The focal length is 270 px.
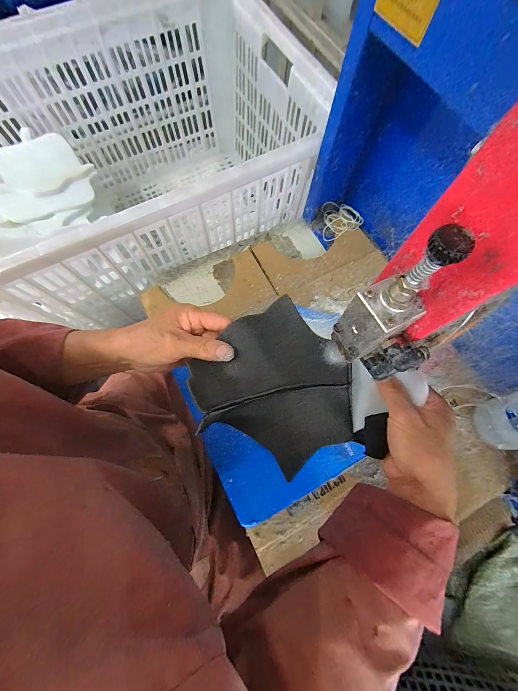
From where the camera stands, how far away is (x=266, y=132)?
0.723 m

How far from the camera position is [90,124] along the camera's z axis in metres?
0.737

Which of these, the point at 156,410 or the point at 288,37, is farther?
the point at 288,37

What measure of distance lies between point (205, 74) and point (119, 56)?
8.30 inches

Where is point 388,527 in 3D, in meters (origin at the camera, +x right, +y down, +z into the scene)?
(0.107, 0.152, 0.228)

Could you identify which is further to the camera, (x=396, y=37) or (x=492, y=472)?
(x=492, y=472)

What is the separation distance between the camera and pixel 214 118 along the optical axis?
2.764ft

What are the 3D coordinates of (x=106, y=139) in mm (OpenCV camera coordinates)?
(-440, -593, 791)

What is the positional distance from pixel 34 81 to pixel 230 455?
0.925m

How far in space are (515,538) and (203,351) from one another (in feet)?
1.821

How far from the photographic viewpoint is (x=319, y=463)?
0.437 meters

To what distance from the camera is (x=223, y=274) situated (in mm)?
558

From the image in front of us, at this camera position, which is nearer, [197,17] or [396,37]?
[396,37]

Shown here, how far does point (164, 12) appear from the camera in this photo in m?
0.615

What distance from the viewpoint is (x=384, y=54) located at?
339mm

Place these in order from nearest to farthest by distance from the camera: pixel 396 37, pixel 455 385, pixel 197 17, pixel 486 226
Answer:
pixel 486 226 → pixel 396 37 → pixel 455 385 → pixel 197 17

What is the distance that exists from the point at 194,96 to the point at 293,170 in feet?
1.661

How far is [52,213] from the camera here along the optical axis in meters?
0.604

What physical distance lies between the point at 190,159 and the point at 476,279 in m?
1.042

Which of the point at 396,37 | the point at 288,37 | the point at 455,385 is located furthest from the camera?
the point at 288,37

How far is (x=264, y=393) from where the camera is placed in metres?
0.277

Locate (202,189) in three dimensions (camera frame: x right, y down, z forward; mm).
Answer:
(-92, -248, 439)

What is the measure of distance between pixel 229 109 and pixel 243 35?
18.4cm
